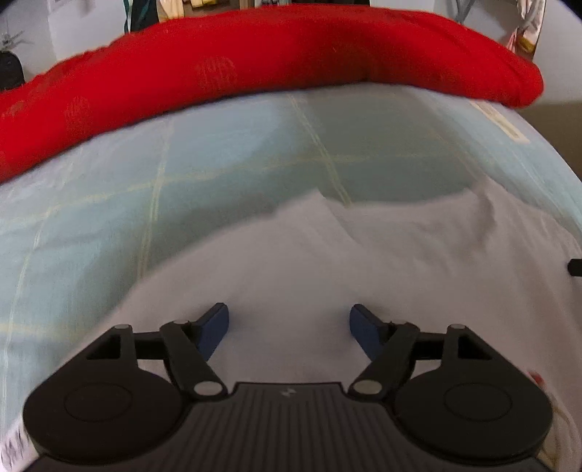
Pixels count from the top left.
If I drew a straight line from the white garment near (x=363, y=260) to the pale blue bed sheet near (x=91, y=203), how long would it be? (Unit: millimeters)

244 mm.

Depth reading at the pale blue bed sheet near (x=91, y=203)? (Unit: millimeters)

207 mm.

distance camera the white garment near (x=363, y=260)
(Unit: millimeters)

167 mm.

